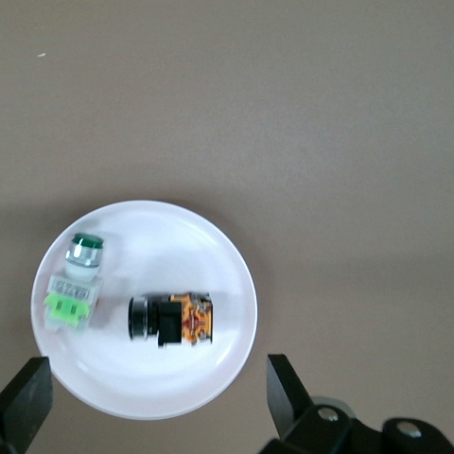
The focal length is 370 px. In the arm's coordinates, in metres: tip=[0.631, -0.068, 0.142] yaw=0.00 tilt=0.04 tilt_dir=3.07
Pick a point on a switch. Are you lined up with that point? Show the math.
Switch: pixel (172, 321)
Going straight down, the gripper lands at: (175, 278)
Error right in the picture ~ -0.001 m
Error up in the picture ~ -0.027 m
Picture right, in the arm's axes = (cos(yaw), sin(yaw)) = (cos(0.00), sin(0.00)) = (1.000, 0.000)
Picture up, in the arm's axes = (-sin(yaw), cos(yaw)) = (0.000, 1.000)
Move = error right * picture right + error up * picture up = -0.001 * (1.000, 0.000) + (-0.027) * (0.000, 1.000) = (-0.001, -0.027) m
New position = tip + move = (0.631, -0.068) + (-0.001, -0.027) = (0.630, -0.095) m
Distance to move = sqrt((-0.001)**2 + (-0.027)**2) = 0.027 m
Lined up (within 0.02 m)? 0.027 >= 0.02, so no
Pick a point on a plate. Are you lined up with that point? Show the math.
Plate: pixel (163, 383)
Going straight down, the gripper lands at: (175, 278)
Error right in the picture ~ -0.012 m
Error up in the picture ~ -0.095 m
Picture right, in the arm's axes = (cos(yaw), sin(yaw)) = (cos(0.00), sin(0.00)) = (1.000, 0.000)
Picture up, in the arm's axes = (-sin(yaw), cos(yaw)) = (0.000, 1.000)
Move = error right * picture right + error up * picture up = -0.012 * (1.000, 0.000) + (-0.095) * (0.000, 1.000) = (-0.012, -0.095) m
New position = tip + move = (0.631, -0.068) + (-0.012, -0.095) = (0.619, -0.163) m
Distance to move = sqrt((-0.012)**2 + (-0.095)**2) = 0.096 m
Lined up (within 0.02 m)? 0.096 >= 0.02, so no
